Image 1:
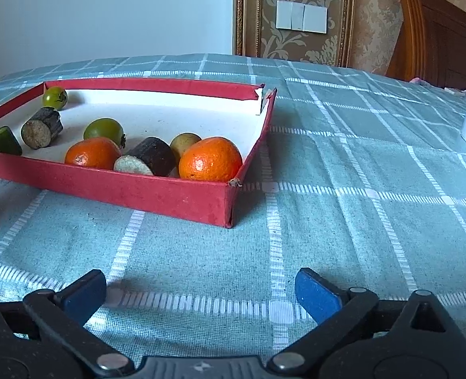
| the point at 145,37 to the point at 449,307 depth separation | 25.4in |
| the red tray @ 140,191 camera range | 7.3in |
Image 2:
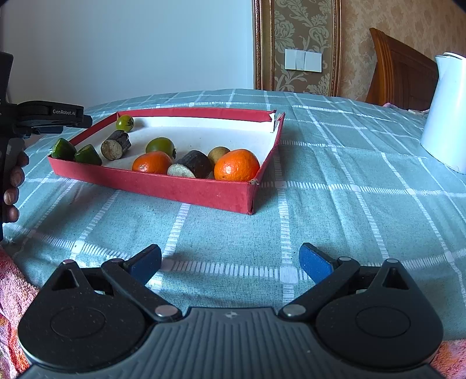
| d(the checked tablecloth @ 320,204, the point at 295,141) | 5.7in |
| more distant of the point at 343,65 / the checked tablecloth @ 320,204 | the point at 343,65 |
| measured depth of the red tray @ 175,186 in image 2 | 7.6in |
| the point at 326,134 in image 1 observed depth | 12.5in |
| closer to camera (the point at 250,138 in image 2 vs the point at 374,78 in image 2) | the point at 250,138 in image 2 |
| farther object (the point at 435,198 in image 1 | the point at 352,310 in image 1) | the point at 435,198 in image 1 |
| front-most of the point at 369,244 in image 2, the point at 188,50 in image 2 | the point at 369,244 in image 2 |
